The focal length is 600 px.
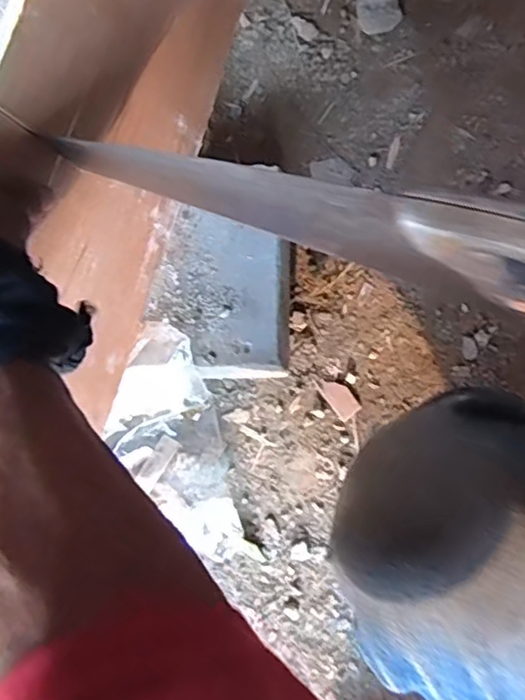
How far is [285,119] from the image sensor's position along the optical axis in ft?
2.288

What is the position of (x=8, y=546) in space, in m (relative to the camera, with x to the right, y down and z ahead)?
(-0.089, 0.068, 0.220)

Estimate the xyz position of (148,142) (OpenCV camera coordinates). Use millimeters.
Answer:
(-98, -179, 507)

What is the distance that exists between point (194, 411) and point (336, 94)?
0.406 m

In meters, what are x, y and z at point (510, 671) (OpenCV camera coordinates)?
(0.103, 0.132, 0.259)

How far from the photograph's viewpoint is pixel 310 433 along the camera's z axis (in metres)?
0.666

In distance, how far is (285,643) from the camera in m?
0.653

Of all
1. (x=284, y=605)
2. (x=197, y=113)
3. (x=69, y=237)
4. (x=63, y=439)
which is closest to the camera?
(x=63, y=439)

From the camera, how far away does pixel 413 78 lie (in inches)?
26.85

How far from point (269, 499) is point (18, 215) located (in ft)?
1.389

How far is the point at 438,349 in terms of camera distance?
0.658 meters

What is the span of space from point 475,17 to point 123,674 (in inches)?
29.23

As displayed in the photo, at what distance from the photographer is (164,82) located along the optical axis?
1.695ft

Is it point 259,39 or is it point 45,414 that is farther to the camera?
point 259,39

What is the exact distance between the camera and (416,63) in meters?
0.684

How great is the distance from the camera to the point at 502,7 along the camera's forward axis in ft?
2.185

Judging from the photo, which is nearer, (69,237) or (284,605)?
(69,237)

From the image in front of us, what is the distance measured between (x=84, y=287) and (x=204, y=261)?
0.136 metres

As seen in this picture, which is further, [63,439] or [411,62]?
[411,62]

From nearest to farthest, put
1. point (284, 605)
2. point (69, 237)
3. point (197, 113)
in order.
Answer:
1. point (69, 237)
2. point (197, 113)
3. point (284, 605)

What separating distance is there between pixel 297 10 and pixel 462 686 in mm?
710

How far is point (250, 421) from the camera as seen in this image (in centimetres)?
67.0

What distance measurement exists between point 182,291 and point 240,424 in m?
0.176
